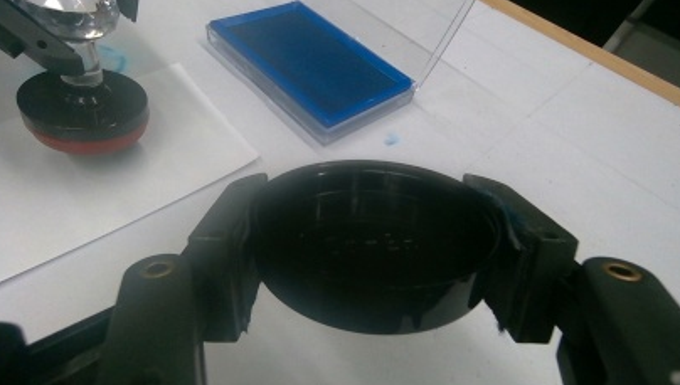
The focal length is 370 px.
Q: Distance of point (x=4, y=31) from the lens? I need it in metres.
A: It's roughly 0.129 metres from the lens.
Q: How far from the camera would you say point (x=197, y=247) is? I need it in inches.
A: Depth: 2.7 inches.
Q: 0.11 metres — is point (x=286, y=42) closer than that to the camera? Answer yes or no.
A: no
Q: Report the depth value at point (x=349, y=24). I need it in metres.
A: 0.328 metres, roughly.
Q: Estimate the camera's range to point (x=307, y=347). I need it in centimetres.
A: About 15.1 centimetres from the camera.
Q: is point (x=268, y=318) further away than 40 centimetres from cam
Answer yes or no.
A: no
